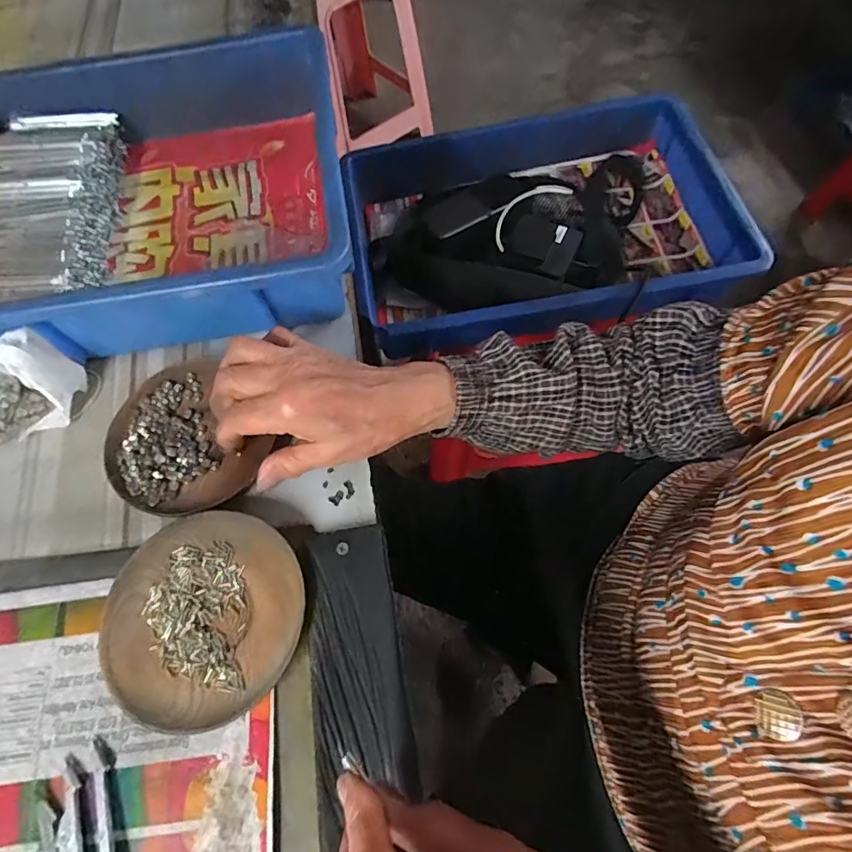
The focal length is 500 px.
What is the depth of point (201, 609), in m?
0.283
